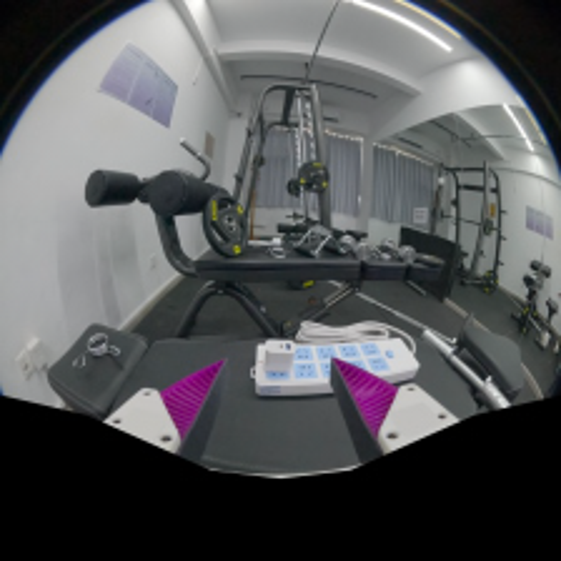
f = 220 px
proximity winner the dark table at pixel (194, 356) vs the black padded machine at pixel (156, 201)	dark table
deeper object, pixel (174, 321) vs the white power strip at pixel (314, 369)	pixel (174, 321)
more distant: pixel (376, 131) or pixel (411, 201)	pixel (411, 201)
pixel (138, 306)-pixel (396, 204) closer to camera	pixel (138, 306)
